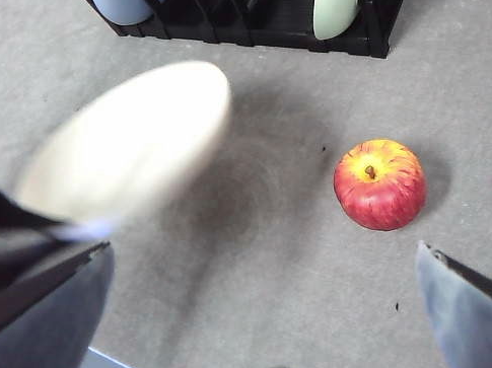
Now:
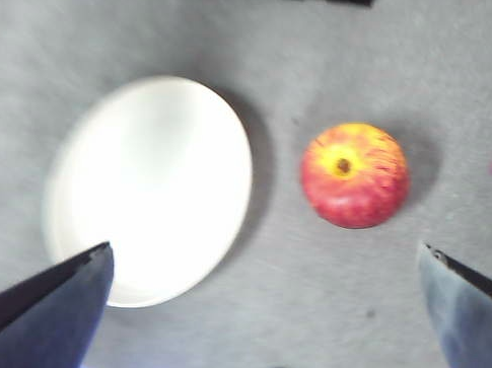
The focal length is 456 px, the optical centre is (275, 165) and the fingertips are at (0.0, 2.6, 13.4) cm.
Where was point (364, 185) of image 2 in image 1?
[389, 184]
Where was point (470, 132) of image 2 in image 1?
[474, 153]
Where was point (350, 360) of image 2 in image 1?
[380, 347]
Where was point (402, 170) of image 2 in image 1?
[420, 175]
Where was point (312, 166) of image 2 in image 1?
[345, 173]
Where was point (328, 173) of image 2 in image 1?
[358, 178]
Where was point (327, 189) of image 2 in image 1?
[357, 190]
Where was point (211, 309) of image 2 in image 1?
[252, 308]
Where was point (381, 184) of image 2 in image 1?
[404, 184]
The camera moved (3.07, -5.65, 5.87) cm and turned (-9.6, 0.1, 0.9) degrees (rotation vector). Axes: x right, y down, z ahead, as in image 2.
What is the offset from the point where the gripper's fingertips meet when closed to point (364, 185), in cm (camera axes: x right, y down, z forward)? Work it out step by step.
Same point in image 1: (389, 184)
Lens distortion: small
Without the rotation = (389, 184) rotated by (9.6, -0.1, -0.9) degrees = (389, 105)
Shift in y = 105 - 185 = -80 px
Pixels from centre = 105 - 165 = -60 px
Depth = (focal length * move down - pixels from centre * move ahead) / shift = (456 * (-5.65) - (-60) * 5.87) / (-80) = (-2576.4 - (-352.2)) / (-80) = -2224.2 / (-80) = 27.8 cm
Right of the camera = (x - centre x) * depth / focal length = (364 - 275) * 27.8 / 456 = 5.4 cm
Down from the camera = (y - centre y) * depth / focal length = (185 - 165) * 27.8 / 456 = 1.2 cm
Offset = (right, down, depth) - fingertips = (5.4, 1.2, 27.8) - (0.0, 2.6, 13.4) = (5.4, -1.4, 14.4) cm
Would the fingertips close on that exact spot? no
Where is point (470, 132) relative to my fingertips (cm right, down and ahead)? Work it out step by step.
Same point in image 1: (474, 153)
Lens distortion: small
Without the rotation = (474, 153) rotated by (9.6, -0.1, -0.9) degrees = (476, 72)
Shift in y = 72 - 132 = -60 px
Pixels from centre = 72 - 165 = -93 px
Depth = (focal length * move down - pixels from centre * move ahead) / shift = (456 * (-5.65) - (-93) * 5.87) / (-60) = (-2576.4 - (-545.91)) / (-60) = -2030.49 / (-60) = 33.8 cm
Right of the camera = (x - centre x) * depth / focal length = (470 - 275) * 33.8 / 456 = 14.5 cm
Down from the camera = (y - centre y) * depth / focal length = (132 - 165) * 33.8 / 456 = -2.4 cm
Offset = (right, down, depth) - fingertips = (14.5, -2.4, 33.8) - (0.0, 2.6, 13.4) = (14.5, -5.0, 20.4) cm
Would the fingertips close on that exact spot? no
